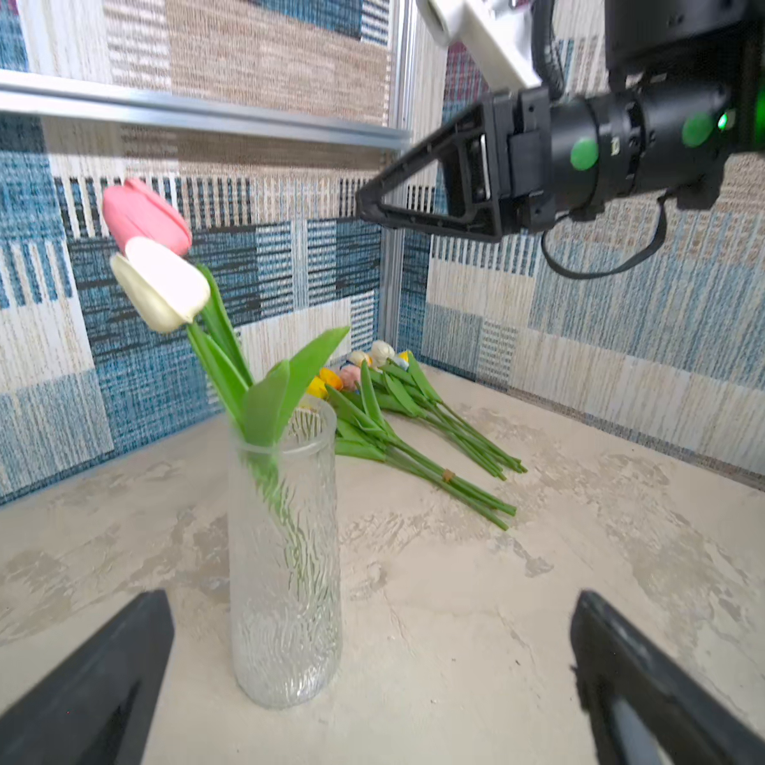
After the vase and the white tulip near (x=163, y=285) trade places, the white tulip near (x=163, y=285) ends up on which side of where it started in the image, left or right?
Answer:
right
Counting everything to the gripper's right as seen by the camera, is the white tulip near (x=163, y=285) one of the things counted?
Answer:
no
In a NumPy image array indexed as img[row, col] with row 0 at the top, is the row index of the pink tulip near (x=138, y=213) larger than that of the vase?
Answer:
no
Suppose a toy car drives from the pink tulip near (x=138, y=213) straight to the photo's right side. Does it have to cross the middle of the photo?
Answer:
yes
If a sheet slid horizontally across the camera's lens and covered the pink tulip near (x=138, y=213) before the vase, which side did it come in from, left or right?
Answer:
left
